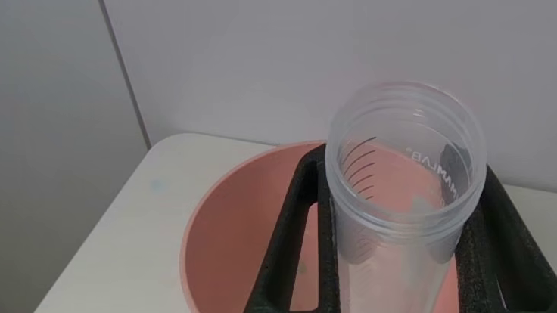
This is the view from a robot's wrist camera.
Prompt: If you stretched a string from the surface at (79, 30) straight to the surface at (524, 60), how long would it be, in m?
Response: 0.305

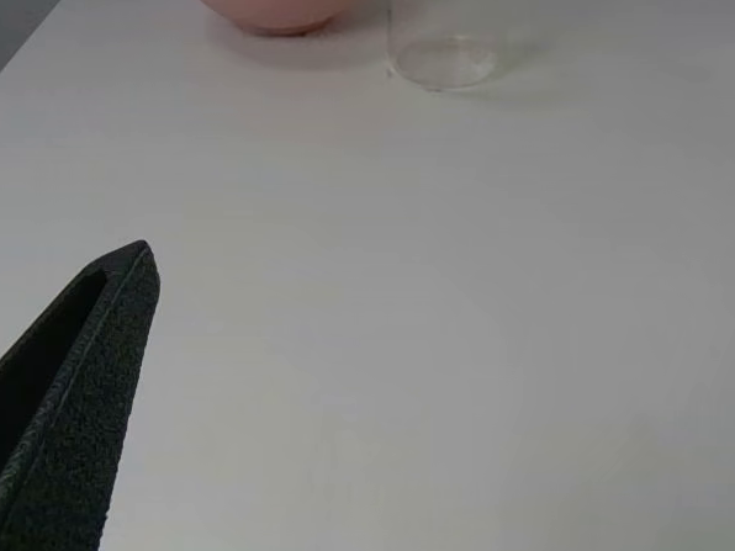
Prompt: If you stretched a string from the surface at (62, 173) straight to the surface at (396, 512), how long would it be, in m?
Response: 0.272

